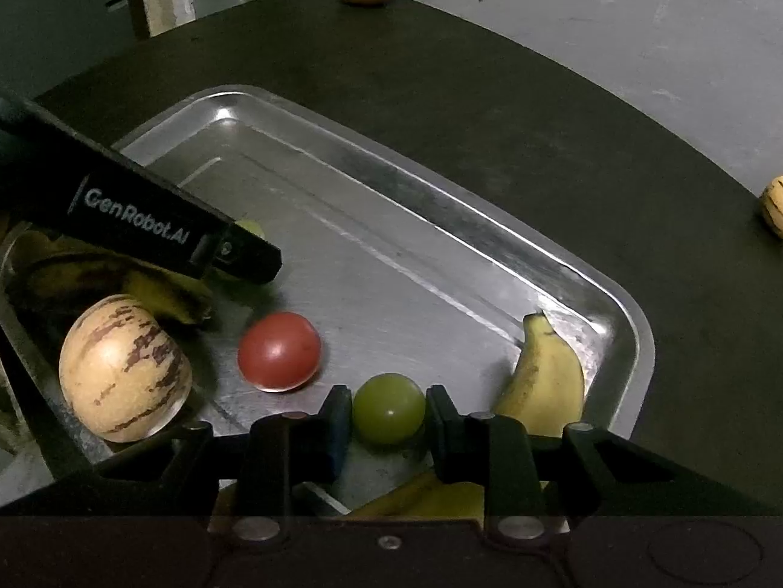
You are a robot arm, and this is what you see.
Put a dot at the midpoint of the red round tomato-like fruit at pixel <279, 351> and the dark-spotted banana at pixel <83, 278>: is the dark-spotted banana at pixel <83, 278> to the dot's left or right?

left

From the camera's view, which side of the red round tomato-like fruit at pixel <279, 351> should I push, left or right, to slide it away from the dark-spotted banana at pixel <83, 278>?

left

Does a band rising from the image's bottom edge touch the dark-spotted banana at pixel <83, 278> before it touches the yellow banana at pixel <548, 387>?

no

